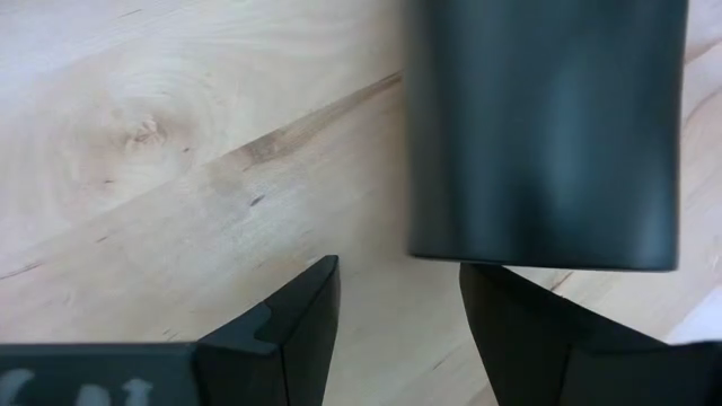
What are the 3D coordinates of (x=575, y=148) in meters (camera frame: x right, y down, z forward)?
(0.044, -0.012, 0.075)

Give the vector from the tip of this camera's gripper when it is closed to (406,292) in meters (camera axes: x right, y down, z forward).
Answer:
(0.003, 0.008, 0.005)

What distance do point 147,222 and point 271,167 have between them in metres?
0.037

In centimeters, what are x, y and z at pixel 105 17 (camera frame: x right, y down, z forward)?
(-7.6, -5.6, 10.6)

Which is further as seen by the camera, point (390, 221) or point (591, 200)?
point (390, 221)

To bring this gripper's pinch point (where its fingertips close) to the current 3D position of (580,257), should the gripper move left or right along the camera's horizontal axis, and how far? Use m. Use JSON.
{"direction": "right", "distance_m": 0.035}

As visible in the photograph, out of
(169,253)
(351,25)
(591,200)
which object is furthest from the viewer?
(351,25)

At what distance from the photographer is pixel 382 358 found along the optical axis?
10.9 cm

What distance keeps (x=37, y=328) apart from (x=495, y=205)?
0.116 m

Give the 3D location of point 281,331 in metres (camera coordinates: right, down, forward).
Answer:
(-0.014, 0.021, 0.062)

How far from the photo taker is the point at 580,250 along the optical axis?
7.6 centimetres

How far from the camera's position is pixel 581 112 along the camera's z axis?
0.245 feet

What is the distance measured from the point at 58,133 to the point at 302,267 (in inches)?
3.01

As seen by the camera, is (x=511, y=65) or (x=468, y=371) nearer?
(x=511, y=65)

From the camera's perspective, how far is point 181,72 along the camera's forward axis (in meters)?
0.109

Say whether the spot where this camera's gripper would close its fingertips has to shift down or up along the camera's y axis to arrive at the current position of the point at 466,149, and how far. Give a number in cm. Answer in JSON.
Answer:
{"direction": "up", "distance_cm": 3.3}

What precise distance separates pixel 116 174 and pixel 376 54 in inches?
3.47

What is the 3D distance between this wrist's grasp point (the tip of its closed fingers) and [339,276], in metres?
0.019

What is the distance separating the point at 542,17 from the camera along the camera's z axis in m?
0.075

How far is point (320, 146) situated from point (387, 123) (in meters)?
0.024

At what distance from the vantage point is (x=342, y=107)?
4.70 inches

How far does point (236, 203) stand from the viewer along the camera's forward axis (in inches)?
4.21

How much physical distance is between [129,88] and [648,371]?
0.430 feet

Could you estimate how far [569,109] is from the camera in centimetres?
7.5

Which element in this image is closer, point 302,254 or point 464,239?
point 464,239

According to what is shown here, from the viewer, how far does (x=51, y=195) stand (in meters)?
0.096

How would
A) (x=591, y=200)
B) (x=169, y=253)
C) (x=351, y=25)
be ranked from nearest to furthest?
1. (x=591, y=200)
2. (x=169, y=253)
3. (x=351, y=25)
